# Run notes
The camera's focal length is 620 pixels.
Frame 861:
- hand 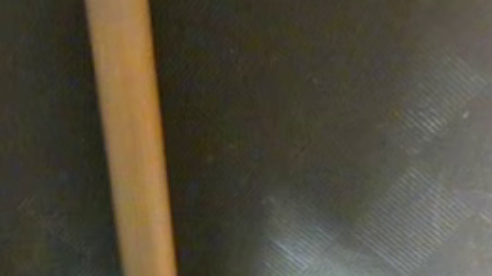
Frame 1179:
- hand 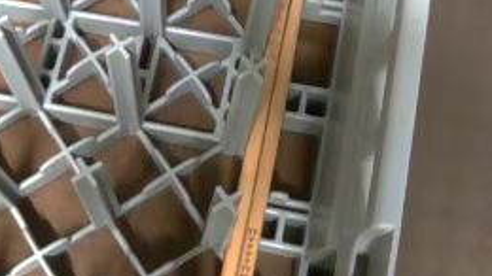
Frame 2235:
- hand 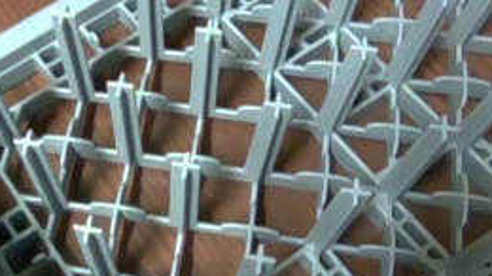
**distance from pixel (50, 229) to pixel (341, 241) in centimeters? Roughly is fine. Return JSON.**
{"answer_cm": 17}

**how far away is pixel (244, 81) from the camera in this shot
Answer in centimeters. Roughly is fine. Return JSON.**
{"answer_cm": 41}

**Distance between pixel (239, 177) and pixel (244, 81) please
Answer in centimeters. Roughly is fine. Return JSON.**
{"answer_cm": 7}

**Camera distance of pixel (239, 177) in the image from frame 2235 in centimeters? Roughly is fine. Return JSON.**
{"answer_cm": 37}

